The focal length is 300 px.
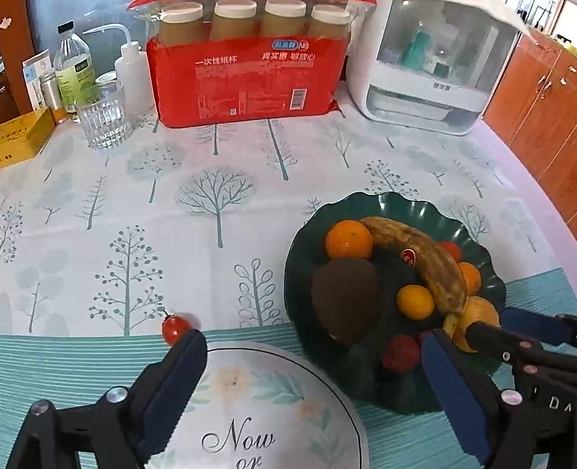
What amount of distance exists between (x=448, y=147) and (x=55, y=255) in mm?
618

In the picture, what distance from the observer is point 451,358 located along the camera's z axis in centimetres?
8.4

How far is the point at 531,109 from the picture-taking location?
137.3cm

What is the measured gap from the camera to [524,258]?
0.336 metres

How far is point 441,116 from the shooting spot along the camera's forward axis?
488mm

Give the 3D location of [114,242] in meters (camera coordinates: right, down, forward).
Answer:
(-0.194, 0.006, 0.299)

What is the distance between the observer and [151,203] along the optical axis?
33.6 centimetres

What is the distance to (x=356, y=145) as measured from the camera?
1.440 feet

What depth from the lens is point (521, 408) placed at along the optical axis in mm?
55

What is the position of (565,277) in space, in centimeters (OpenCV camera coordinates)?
(42.8, 6.0, 32.2)

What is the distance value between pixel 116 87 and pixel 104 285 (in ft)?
1.171

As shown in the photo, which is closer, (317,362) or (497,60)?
(317,362)

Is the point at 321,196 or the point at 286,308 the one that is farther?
the point at 321,196

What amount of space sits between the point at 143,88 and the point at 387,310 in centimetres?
49.8

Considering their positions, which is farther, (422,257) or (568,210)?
(568,210)

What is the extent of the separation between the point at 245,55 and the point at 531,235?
0.498 meters

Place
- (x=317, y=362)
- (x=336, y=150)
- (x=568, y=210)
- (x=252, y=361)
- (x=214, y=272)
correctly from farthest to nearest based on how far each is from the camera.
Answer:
(x=568, y=210) > (x=336, y=150) > (x=214, y=272) > (x=252, y=361) > (x=317, y=362)

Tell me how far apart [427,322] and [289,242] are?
0.532ft

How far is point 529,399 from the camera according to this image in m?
0.084

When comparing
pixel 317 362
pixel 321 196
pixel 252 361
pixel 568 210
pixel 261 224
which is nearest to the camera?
pixel 317 362

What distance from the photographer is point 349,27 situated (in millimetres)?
359

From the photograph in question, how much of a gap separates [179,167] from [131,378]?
265 mm

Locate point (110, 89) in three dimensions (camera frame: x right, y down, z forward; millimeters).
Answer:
(-313, -255, 422)
